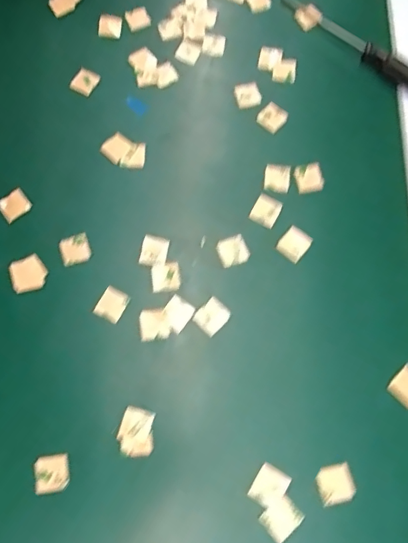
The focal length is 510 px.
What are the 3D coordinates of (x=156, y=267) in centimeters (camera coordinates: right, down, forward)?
(-2.8, -0.2, 29.7)

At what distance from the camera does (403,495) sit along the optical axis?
0.294 meters

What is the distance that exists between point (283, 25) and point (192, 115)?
0.106 meters

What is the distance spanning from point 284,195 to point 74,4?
0.693 ft

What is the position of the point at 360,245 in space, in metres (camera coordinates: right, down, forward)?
(0.092, -0.016, 0.306)

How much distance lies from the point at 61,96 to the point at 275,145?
0.485 ft

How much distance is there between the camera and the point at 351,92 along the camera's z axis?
0.350 meters

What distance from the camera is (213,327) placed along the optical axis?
286mm

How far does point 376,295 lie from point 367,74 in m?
0.160

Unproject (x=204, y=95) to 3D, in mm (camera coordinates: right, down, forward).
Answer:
(0, -121, 345)

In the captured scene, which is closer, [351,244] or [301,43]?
[351,244]

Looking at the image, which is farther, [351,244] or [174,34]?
[174,34]

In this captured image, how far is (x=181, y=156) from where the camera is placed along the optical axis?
32.7 cm

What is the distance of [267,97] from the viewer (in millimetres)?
346

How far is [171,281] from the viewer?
29.4cm

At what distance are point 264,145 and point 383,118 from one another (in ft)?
0.264

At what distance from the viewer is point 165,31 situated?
1.173 ft

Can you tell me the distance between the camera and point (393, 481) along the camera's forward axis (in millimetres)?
297

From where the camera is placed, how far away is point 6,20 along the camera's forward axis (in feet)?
1.170

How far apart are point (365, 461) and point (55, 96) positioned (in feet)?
1.000
